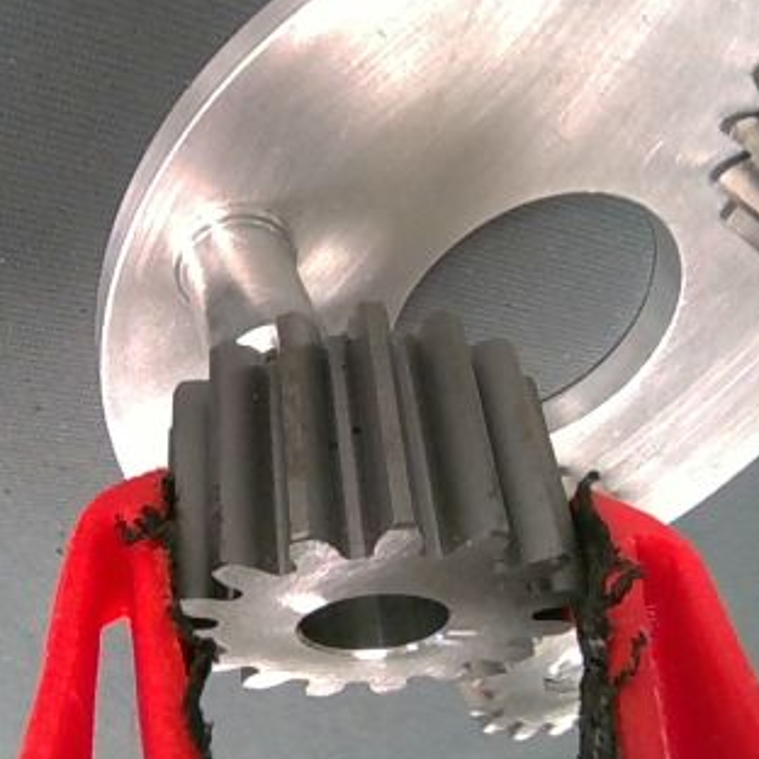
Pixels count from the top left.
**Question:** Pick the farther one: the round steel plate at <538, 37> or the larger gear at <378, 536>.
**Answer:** The round steel plate

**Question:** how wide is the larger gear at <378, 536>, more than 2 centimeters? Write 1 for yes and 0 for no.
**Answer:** 1

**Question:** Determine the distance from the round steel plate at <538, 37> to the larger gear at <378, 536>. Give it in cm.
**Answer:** About 7.2 centimeters

